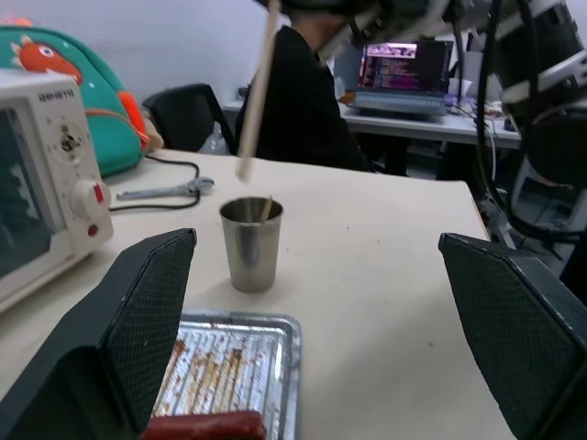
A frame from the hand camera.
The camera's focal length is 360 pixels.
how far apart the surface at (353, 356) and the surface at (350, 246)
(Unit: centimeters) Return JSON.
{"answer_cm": 18.0}
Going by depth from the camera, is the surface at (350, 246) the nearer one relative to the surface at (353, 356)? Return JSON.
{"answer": false}
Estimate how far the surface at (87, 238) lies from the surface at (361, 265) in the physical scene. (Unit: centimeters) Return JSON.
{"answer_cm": 29.6}
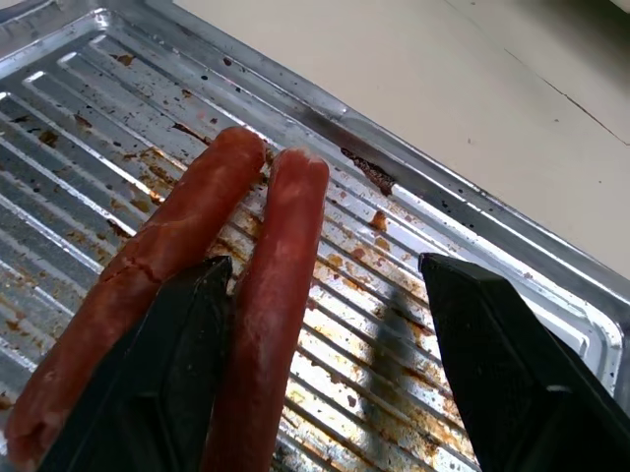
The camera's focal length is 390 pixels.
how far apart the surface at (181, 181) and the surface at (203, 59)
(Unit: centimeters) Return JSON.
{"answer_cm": 5.6}
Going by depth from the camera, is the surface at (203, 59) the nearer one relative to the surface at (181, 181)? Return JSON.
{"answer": false}
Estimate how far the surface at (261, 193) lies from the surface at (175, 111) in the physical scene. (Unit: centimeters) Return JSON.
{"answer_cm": 4.1}
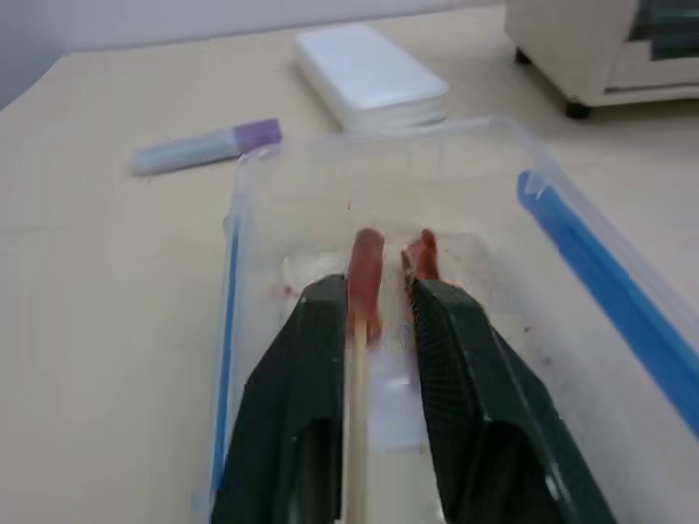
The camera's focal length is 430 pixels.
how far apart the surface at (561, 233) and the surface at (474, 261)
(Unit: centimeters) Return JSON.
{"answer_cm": 4.6}
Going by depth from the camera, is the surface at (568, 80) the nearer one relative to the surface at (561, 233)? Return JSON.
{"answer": false}
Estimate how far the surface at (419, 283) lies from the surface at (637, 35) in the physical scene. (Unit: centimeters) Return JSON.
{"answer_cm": 27.5}
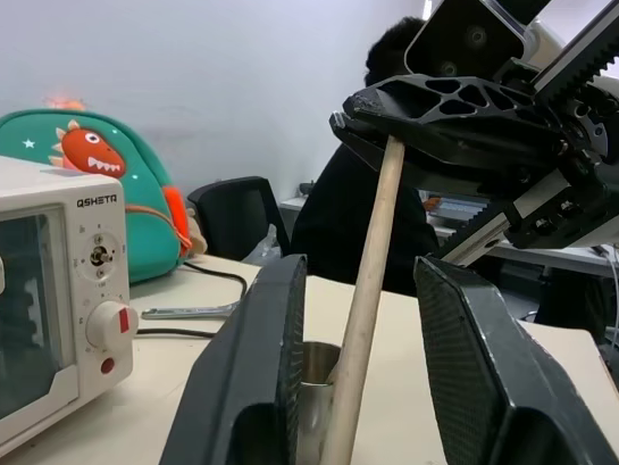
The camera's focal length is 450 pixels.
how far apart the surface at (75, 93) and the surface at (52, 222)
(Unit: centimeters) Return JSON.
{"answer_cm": 58.0}
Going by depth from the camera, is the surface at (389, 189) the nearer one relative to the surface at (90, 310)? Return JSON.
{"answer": true}
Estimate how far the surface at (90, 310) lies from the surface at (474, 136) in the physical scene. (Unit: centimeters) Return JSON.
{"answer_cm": 30.5}
